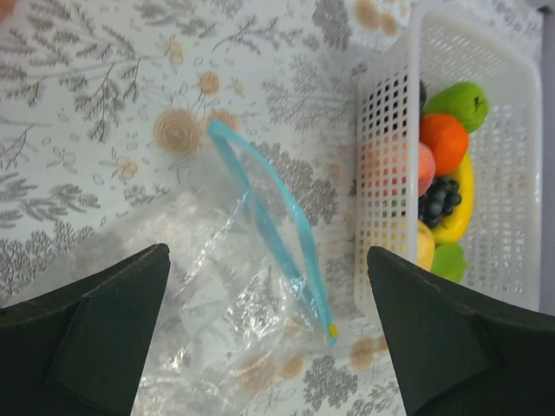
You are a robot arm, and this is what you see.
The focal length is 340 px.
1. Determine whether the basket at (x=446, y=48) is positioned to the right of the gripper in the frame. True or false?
true
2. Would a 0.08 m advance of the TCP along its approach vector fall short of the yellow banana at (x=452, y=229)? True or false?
true
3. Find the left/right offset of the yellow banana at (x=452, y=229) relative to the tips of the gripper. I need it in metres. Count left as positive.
-0.236
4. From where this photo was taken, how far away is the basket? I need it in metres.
0.354
